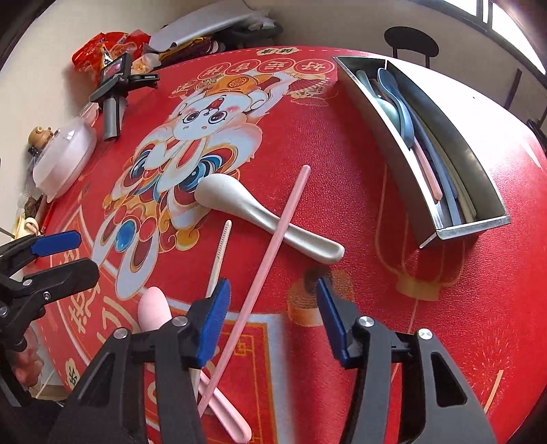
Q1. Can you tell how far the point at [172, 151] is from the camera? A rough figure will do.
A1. I'd say 24 cm.

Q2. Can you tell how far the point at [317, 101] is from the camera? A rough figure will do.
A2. I'd say 23 cm.

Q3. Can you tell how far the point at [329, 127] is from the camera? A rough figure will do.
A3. I'd say 21 cm.

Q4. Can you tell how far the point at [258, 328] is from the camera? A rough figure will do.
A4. I'd say 14 cm.

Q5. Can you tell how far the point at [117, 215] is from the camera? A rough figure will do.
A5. I'd say 22 cm.

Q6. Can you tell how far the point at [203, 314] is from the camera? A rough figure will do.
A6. I'd say 8 cm.

